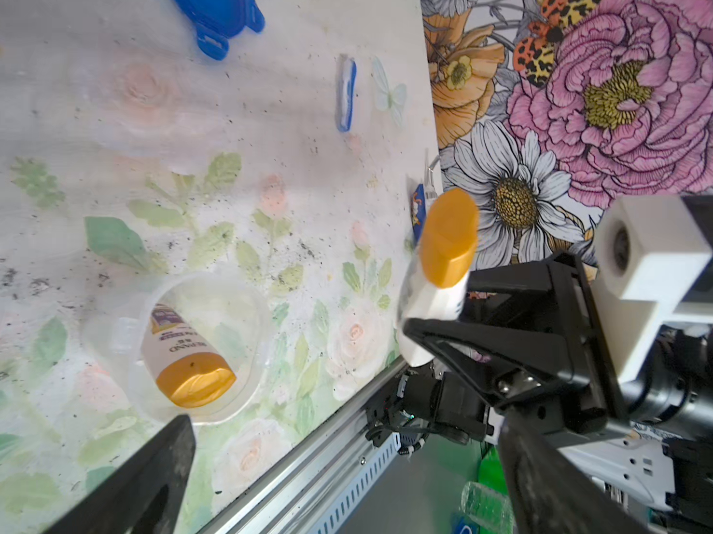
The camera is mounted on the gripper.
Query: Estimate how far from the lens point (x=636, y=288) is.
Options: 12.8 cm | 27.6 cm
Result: 12.8 cm
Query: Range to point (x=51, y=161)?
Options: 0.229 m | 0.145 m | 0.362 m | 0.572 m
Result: 0.229 m
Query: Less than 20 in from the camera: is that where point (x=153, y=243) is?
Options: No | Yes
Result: Yes
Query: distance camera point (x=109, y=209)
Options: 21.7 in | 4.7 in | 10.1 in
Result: 10.1 in
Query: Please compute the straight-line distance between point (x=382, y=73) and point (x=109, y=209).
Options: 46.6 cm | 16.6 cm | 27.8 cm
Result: 46.6 cm
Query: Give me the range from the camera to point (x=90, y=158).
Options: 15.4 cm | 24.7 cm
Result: 24.7 cm
